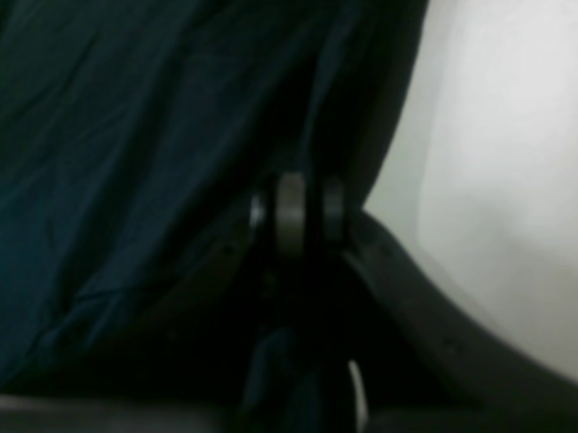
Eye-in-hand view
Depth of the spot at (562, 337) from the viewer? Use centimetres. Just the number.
8.2
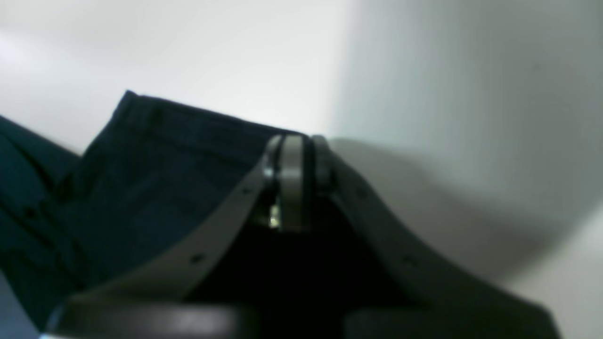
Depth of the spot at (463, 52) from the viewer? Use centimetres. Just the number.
8.9
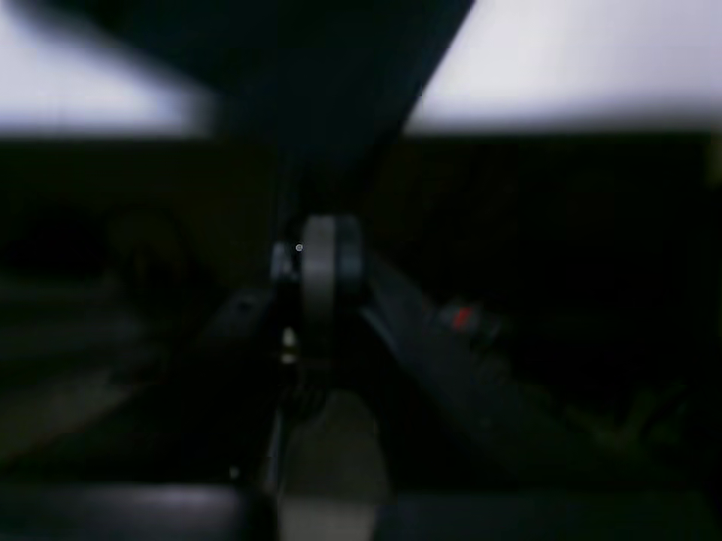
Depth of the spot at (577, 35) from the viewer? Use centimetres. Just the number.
14.4
